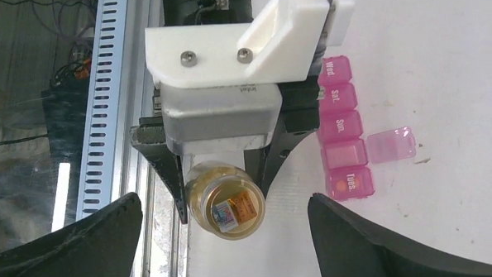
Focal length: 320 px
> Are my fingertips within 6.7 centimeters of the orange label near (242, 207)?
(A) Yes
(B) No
A
